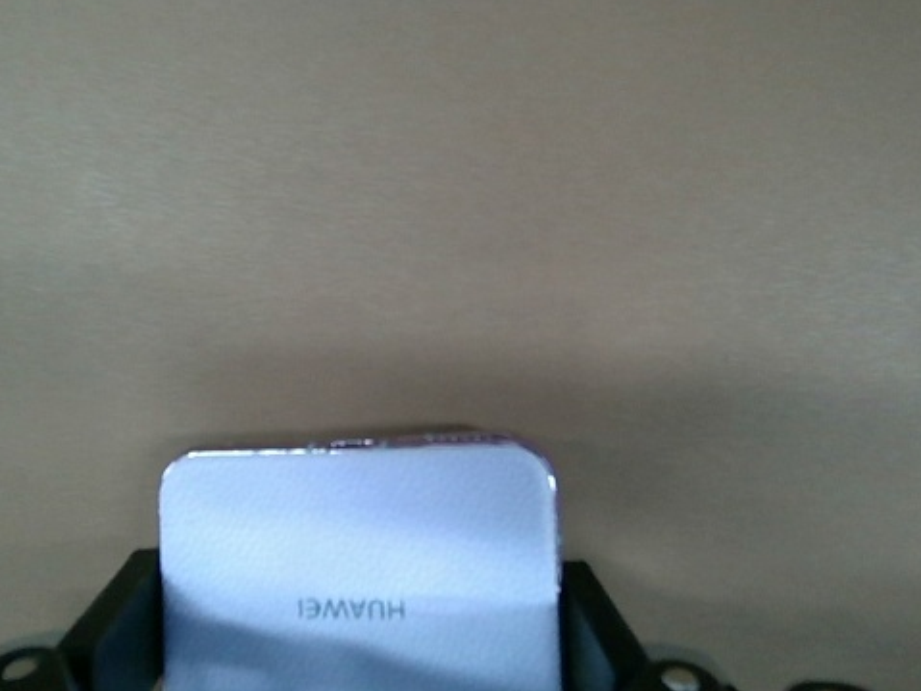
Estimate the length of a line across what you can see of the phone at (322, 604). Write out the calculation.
Actual span ≈ 7.2 cm
Edges: (163, 608), (555, 599)
Span in pixels = √((555 − 163)² + (608 − 599)²) = 392 px
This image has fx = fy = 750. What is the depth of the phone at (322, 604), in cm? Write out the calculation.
Depth = focal length × actual span / span in pixels = 750 × 7.2 / 392 = 13.8 cm
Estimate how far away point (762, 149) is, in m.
0.149
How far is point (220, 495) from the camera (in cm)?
13.9
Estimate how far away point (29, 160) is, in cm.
15.0
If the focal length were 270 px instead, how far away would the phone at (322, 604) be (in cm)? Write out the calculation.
Depth = focal length × actual span / span in pixels = 270 × 7.2 / 392 = 5.0 cm
